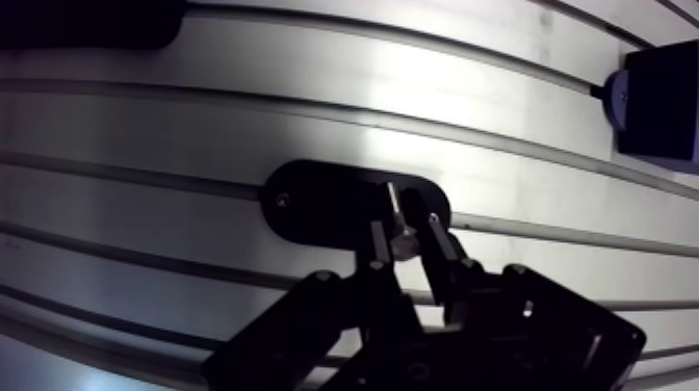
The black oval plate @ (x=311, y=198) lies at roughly 21 cm from the camera.
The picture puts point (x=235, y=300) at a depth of 23 cm.
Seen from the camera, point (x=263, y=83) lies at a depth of 21 cm.
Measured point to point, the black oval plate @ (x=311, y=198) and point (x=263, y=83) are 7 cm apart.
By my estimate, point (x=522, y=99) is 22 cm from the camera.
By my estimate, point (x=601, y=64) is 22 cm from the camera.
